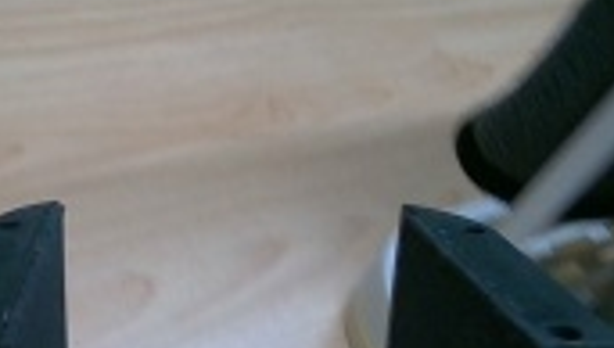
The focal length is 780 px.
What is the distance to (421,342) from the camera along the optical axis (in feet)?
0.316

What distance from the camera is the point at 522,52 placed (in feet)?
1.352

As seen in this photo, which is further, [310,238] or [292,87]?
[292,87]

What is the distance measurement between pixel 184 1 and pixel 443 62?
4.82 inches

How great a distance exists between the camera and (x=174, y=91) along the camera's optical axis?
296 millimetres

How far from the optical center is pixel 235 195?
0.268 m

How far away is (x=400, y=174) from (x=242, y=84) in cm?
7.0

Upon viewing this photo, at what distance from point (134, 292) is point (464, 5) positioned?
0.883 feet

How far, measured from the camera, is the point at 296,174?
0.288 metres

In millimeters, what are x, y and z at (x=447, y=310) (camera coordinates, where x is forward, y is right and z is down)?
(91, 15, 15)

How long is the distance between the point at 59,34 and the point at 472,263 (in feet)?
0.805

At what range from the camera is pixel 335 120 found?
1.045 ft

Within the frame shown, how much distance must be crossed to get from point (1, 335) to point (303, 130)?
0.790 ft

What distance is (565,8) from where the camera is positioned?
466 mm

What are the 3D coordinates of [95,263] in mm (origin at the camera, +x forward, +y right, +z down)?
(226, -63, 27)

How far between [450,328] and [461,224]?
0.58 inches

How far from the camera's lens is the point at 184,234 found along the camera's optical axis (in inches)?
9.72

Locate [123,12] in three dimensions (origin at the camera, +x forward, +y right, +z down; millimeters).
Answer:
(321, -76, -68)

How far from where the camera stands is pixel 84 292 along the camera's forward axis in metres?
0.217
